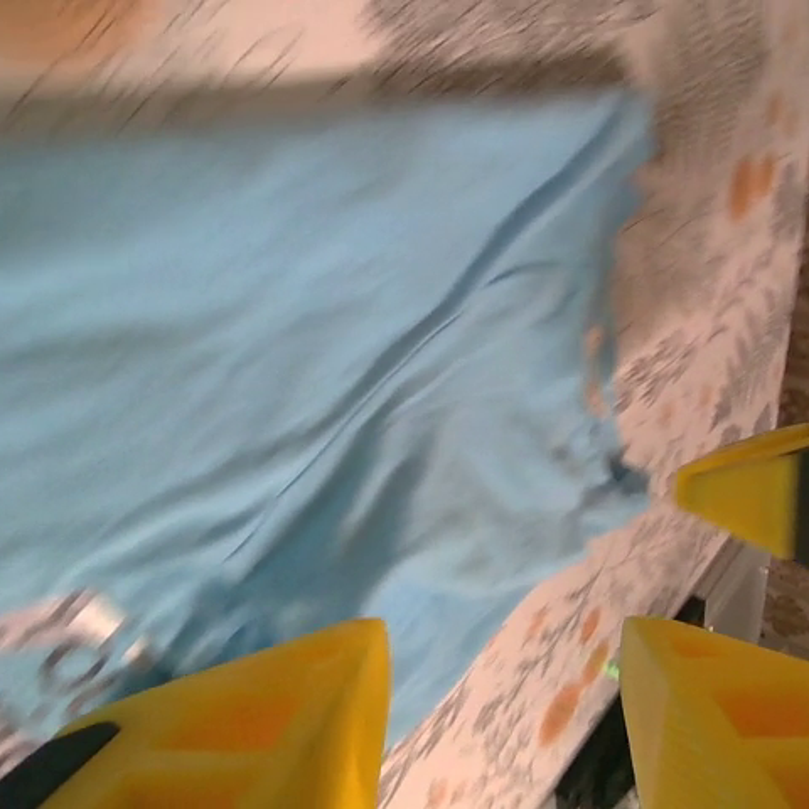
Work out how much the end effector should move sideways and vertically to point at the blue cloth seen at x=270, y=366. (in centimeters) Left 5.6 cm, then up 1.1 cm.
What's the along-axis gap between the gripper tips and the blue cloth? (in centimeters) 7.7 cm.
